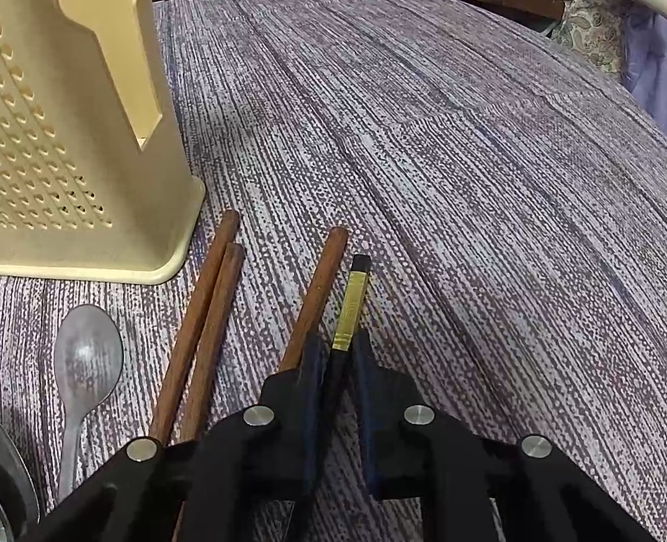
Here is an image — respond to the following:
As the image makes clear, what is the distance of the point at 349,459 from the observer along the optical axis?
11.0 centimetres

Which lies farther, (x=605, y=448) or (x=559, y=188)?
(x=559, y=188)

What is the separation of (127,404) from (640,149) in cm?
33.0

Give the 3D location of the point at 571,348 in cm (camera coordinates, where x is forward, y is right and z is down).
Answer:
(12.6, 9.2, 3.1)

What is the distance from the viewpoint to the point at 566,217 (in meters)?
0.162

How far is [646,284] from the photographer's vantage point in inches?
5.43

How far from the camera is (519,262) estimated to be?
149 mm

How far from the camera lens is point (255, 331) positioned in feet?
0.445

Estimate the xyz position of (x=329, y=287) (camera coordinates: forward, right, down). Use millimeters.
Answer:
(144, -1, 6)

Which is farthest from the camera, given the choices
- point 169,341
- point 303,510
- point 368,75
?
point 368,75

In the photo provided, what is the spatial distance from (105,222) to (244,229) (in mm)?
61

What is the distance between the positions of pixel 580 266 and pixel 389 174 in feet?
0.332

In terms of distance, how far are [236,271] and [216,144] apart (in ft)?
0.296

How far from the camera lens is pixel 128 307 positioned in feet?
0.465

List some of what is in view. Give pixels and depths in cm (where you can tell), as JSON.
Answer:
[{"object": "gold band", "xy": [353, 301]}, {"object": "brown chopstick", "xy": [322, 279], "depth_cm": 14.4}, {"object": "cream perforated utensil holder", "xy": [11, 124]}]

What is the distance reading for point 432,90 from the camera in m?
0.224

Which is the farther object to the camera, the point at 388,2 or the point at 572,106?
the point at 388,2

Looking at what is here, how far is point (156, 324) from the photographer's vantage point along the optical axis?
13.7cm
